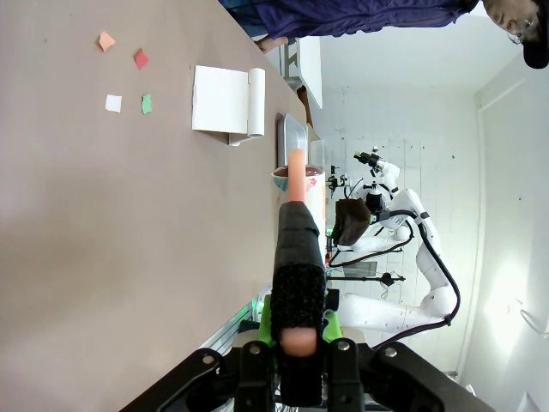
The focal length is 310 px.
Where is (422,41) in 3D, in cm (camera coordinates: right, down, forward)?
(148.9, -170.3, 257.9)

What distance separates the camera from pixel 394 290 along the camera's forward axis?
3.818 m

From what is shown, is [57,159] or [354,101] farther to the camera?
[354,101]

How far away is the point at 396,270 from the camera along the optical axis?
3.785m

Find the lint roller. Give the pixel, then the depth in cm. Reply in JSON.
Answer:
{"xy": [298, 257], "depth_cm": 10.6}

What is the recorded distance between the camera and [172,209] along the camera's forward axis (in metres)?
0.397

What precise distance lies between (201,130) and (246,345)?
392mm

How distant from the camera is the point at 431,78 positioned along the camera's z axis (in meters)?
3.328

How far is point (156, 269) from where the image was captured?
36.2cm

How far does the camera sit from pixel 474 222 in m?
3.584

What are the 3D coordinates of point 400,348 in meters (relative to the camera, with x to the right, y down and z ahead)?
(0.043, 0.047, 0.093)

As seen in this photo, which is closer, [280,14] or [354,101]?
[280,14]

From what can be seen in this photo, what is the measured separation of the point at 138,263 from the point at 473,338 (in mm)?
4471

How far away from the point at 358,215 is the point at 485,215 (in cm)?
352.9

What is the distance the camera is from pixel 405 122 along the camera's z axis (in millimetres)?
3886

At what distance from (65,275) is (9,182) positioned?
0.096 meters

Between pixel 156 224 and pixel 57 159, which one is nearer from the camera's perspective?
pixel 57 159

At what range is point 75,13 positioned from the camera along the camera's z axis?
0.207m
